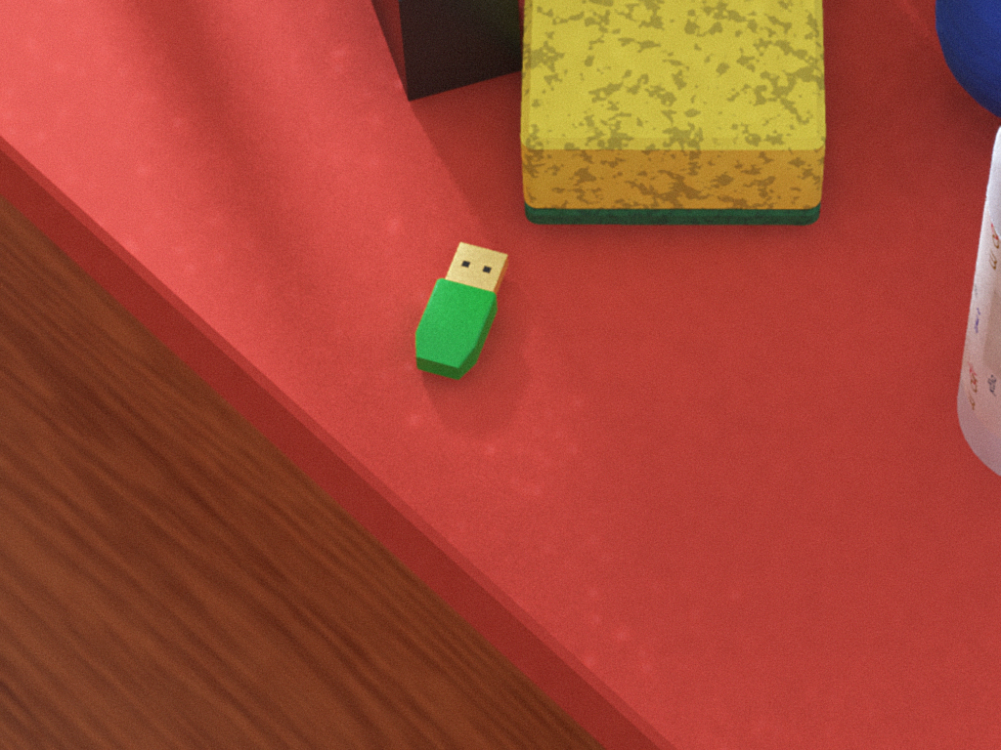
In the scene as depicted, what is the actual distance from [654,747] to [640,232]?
13.4 centimetres

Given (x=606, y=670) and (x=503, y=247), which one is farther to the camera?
(x=503, y=247)

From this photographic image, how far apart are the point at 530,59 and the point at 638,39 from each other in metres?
0.03

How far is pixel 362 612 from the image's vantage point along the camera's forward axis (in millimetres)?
1496

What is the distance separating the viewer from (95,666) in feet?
4.88

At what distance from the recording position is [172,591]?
1505 millimetres

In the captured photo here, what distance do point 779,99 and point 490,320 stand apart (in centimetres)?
8.5

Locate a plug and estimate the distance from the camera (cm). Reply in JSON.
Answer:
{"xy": [460, 312], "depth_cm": 81.5}

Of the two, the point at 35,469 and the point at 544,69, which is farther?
the point at 35,469

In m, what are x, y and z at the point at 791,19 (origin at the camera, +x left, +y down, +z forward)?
(-0.069, -0.084, 0.824)

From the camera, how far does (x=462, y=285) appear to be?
81.9 centimetres

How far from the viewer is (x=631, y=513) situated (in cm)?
79.5

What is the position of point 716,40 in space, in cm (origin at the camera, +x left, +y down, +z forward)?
(-5.1, -7.9, 82.1)

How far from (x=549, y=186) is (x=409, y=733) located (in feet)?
2.21

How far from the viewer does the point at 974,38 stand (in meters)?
0.81

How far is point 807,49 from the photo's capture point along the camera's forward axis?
0.82 meters

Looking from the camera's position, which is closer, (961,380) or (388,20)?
(961,380)

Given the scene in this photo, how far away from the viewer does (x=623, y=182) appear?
820 millimetres
